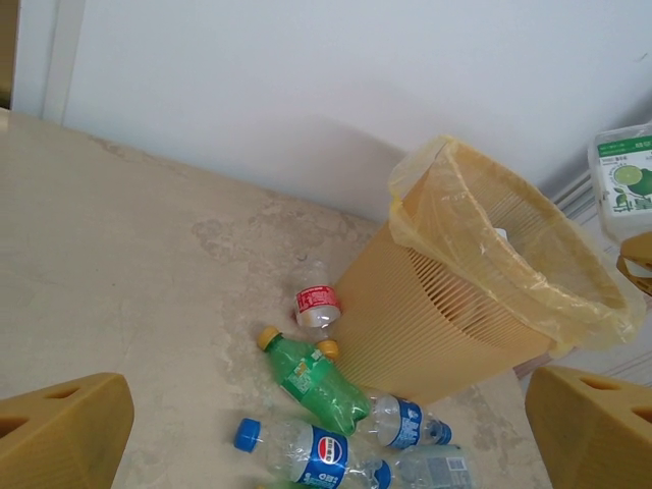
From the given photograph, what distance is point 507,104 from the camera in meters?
0.732

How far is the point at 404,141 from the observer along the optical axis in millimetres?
751

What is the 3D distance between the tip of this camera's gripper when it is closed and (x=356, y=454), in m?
0.376

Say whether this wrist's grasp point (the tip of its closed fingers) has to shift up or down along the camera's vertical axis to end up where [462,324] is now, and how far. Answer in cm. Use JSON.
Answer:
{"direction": "down", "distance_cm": 5.3}

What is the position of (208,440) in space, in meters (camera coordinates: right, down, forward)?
(-0.117, 0.204, 0.405)

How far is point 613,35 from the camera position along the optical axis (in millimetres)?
667

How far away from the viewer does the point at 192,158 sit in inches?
26.99

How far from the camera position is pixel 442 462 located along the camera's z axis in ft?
1.575

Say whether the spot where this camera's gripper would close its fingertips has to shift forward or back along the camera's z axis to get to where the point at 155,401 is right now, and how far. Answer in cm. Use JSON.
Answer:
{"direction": "forward", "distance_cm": 30.7}

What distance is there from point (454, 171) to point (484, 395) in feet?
1.537

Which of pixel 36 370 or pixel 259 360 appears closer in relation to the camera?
pixel 36 370

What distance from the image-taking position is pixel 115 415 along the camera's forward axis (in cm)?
8.9

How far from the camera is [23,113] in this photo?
571 millimetres

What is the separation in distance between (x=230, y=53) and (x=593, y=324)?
1.863 feet

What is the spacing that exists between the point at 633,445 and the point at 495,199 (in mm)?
576

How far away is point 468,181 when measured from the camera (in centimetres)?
56.6

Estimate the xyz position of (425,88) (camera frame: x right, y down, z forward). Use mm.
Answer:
(177, -263, 676)

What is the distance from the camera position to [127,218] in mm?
529

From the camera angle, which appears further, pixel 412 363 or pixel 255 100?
pixel 255 100

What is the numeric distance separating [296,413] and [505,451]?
1.268 feet

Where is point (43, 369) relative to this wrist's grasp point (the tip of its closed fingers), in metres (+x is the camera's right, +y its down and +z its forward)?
(-0.260, 0.084, 0.272)

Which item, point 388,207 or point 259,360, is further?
point 388,207

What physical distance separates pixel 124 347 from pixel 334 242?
0.423 m

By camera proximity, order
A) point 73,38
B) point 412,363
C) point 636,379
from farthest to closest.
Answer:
point 636,379 > point 73,38 > point 412,363

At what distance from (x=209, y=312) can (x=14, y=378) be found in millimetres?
205

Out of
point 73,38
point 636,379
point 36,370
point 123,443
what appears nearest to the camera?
point 123,443

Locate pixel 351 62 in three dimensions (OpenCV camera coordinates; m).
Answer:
(0.047, -0.279, 0.616)
